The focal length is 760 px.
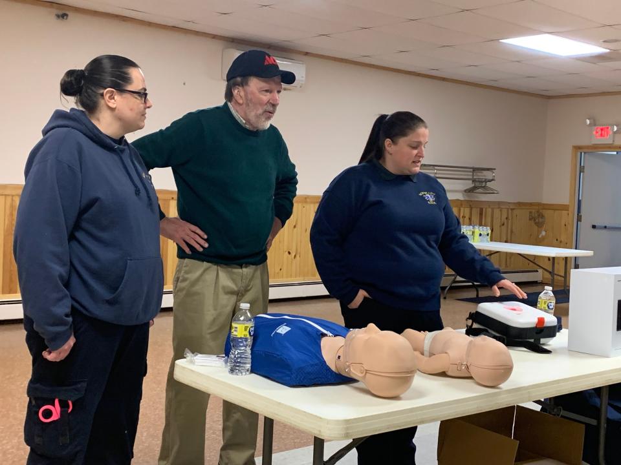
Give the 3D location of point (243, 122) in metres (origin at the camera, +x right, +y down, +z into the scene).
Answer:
(-0.25, -0.41, 2.81)

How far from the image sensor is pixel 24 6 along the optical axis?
5.99 m

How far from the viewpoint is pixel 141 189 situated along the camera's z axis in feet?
7.42

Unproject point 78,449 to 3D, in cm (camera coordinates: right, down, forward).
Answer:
(-63, 59, 207)

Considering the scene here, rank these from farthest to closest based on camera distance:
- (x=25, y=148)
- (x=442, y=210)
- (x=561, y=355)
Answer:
1. (x=25, y=148)
2. (x=442, y=210)
3. (x=561, y=355)

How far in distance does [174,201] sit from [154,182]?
0.28 m

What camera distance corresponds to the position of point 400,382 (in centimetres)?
180

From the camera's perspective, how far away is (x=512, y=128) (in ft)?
33.9

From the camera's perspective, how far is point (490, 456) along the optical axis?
237cm

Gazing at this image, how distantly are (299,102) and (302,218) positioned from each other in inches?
48.4

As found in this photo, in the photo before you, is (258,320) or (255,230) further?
(255,230)

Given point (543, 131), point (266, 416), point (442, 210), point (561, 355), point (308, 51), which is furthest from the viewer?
point (543, 131)

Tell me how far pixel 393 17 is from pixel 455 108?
11.8 ft

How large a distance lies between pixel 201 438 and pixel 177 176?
99 cm

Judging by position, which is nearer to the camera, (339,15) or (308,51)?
(339,15)

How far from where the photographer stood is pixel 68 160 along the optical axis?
6.66 feet

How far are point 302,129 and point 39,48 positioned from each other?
2.82 m

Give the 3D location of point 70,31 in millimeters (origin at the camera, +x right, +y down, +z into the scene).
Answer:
(-1976, -1656, 6246)

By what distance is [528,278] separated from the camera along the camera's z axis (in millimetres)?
10461

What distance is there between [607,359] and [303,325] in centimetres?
111

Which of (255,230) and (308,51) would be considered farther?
(308,51)

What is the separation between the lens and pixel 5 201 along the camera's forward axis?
6086mm

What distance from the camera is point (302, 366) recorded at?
1.91 m
